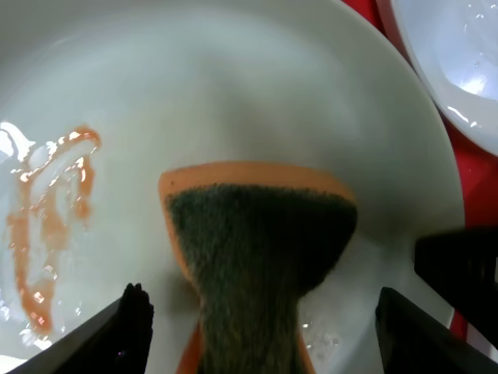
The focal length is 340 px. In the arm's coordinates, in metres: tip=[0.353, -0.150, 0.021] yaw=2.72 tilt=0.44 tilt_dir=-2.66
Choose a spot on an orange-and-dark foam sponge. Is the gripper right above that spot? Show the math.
Orange-and-dark foam sponge: pixel (259, 216)
Where the gripper would land: (260, 307)
Gap right in the picture ≈ -0.002 m
Gap up in the picture ≈ 0.026 m
Picture right, in the arm's axes = (cos(yaw), sin(yaw)) = (cos(2.72), sin(2.72)) = (-0.912, 0.409)
Picture up, in the arm's axes = (-sin(yaw), cos(yaw)) = (-0.409, -0.912)
Move = gap right × picture right + gap up × picture up = -0.002 × (-0.912, 0.409) + 0.026 × (-0.409, -0.912) = (-0.009, -0.025) m
Target = tip + move = (0.353, -0.150) + (-0.009, -0.025) = (0.344, -0.175) m
Distance to move = √((-0.009)² + (-0.025)²) = 0.027 m
Lined up (within 0.02 m)? 0.027 ≥ 0.02, so no
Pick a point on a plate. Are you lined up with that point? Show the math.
Plate: pixel (131, 88)
Where the gripper would land: (260, 307)
Gap right in the picture ≈ -0.035 m
Gap up in the picture ≈ 0.062 m
Picture right, in the arm's axes = (cos(yaw), sin(yaw)) = (cos(2.72), sin(2.72)) = (-0.912, 0.409)
Picture up, in the arm's axes = (-sin(yaw), cos(yaw)) = (-0.409, -0.912)
Move = gap right × picture right + gap up × picture up = -0.035 × (-0.912, 0.409) + 0.062 × (-0.409, -0.912) = (0.007, -0.071) m
Target = tip + move = (0.353, -0.150) + (0.007, -0.071) = (0.360, -0.221) m
Distance to move = √(0.007² + (-0.071)²) = 0.071 m
Lined up (within 0.02 m)? 0.071 ≥ 0.02, so no
